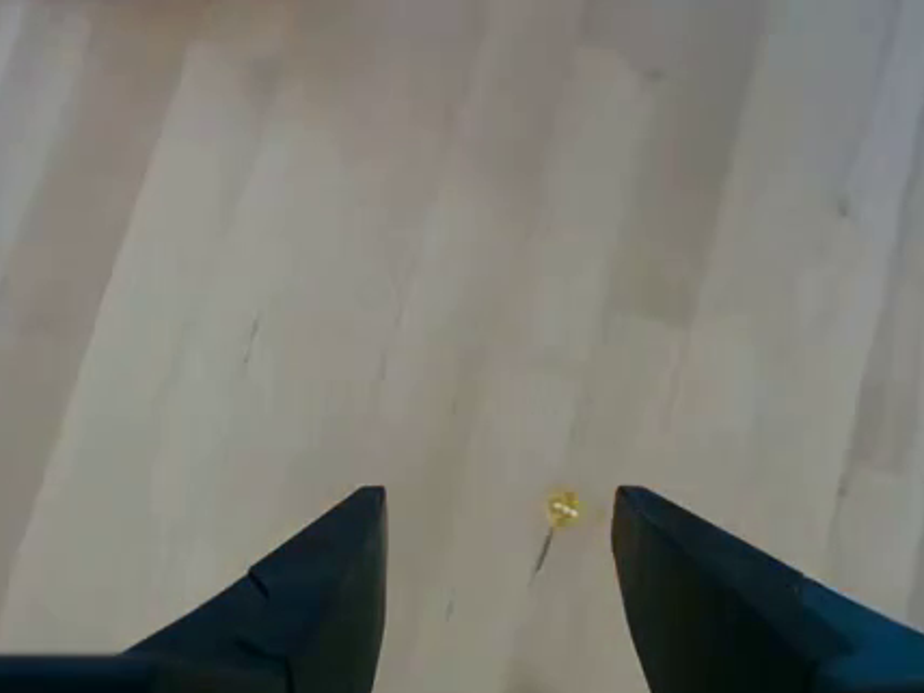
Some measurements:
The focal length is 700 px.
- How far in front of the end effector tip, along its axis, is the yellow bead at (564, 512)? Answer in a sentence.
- In the pointing direction, the distance still to close between the jaws and the yellow bead at (564, 512) is 22.6 centimetres.
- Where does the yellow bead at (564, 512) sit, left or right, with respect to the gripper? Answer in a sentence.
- Compared with the jaws, the yellow bead at (564, 512) is off to the right.
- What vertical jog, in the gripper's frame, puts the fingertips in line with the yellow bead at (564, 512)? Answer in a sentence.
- The TCP, moving up or down in the tool frame to center on the yellow bead at (564, 512), needs to go 12.7 centimetres down.
